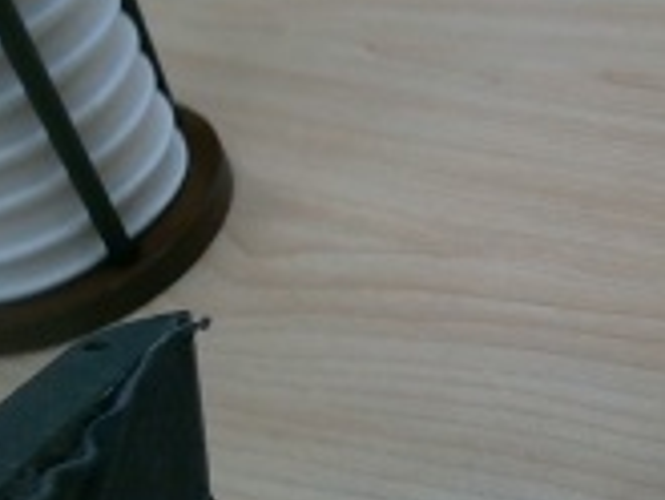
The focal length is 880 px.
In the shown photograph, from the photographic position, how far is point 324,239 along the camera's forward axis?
0.254 meters

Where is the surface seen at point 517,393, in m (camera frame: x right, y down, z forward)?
(0.043, 0.033, 0.197)

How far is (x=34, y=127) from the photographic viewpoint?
8.86 inches

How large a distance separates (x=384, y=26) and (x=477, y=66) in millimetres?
50

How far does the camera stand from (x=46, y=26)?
0.214 metres

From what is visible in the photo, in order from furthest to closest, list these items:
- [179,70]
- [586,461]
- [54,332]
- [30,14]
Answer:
[179,70], [54,332], [30,14], [586,461]

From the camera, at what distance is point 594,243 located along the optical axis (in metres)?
0.227

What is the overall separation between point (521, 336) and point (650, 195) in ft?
0.202

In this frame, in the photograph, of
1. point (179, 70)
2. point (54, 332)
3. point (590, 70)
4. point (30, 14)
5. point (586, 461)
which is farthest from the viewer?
point (179, 70)

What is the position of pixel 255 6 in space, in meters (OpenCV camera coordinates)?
(-0.028, -0.097, 0.367)

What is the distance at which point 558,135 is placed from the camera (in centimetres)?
26.5

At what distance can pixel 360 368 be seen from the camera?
0.215 metres

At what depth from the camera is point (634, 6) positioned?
0.307 m

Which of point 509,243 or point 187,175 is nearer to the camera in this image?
point 509,243

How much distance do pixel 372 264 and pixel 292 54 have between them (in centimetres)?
12.1

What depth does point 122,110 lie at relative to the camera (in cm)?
24.1

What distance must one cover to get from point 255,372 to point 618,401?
0.293 feet

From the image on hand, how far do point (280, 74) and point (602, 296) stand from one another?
16.0 centimetres

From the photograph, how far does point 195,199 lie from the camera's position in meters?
0.263

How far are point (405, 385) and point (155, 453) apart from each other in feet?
0.420

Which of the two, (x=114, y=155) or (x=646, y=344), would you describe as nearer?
(x=646, y=344)

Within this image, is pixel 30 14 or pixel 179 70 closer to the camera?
pixel 30 14

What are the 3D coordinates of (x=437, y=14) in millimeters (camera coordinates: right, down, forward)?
(41, -89, 334)
